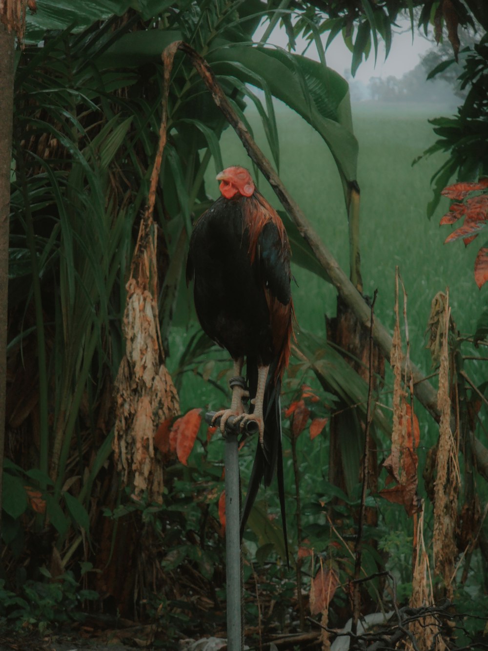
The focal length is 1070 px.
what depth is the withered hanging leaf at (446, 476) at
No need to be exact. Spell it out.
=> Six feet.
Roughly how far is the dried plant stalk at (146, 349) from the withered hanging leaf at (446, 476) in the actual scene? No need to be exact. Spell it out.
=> Two feet.
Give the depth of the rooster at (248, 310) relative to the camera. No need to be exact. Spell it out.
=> Six feet.
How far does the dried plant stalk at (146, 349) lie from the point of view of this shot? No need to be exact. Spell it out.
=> Seven feet.
